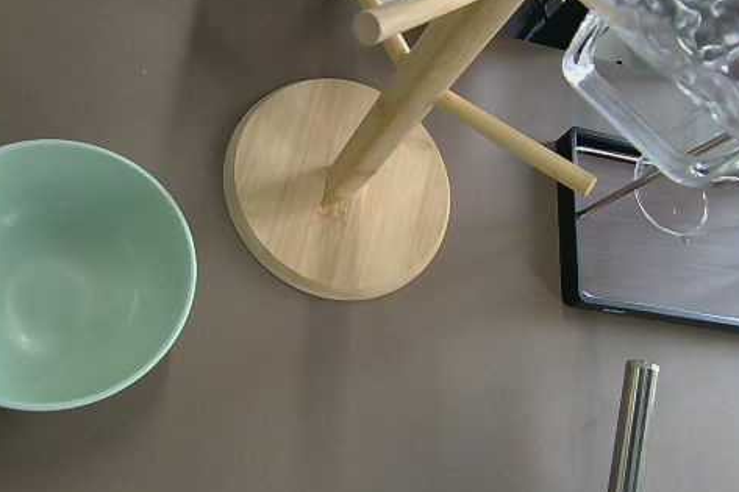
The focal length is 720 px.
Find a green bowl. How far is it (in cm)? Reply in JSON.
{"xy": [44, 274], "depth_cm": 38.4}
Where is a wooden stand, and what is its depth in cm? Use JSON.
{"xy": [336, 185], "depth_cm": 43.6}
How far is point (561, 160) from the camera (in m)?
0.318
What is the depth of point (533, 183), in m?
0.515
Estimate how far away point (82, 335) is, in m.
0.379
